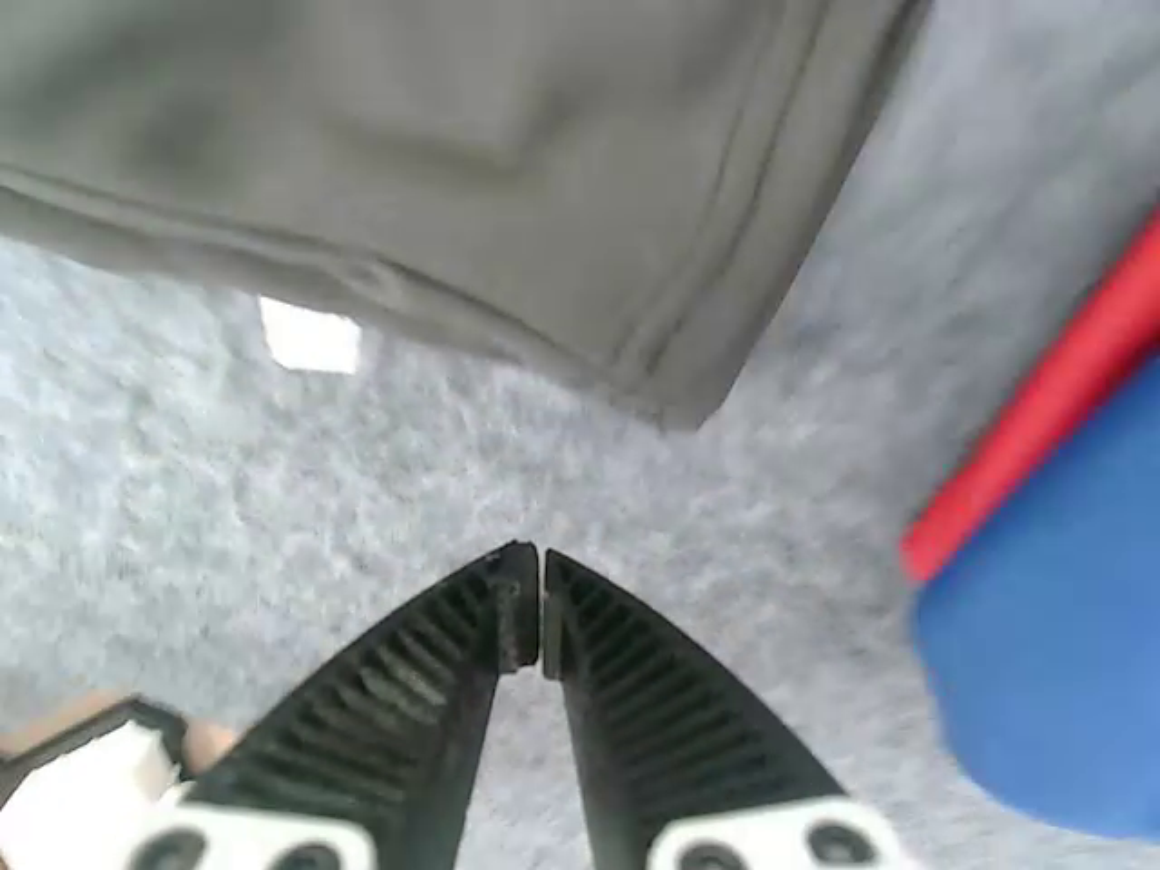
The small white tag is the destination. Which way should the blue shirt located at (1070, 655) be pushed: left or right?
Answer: left
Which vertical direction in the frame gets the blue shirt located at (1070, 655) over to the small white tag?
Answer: up
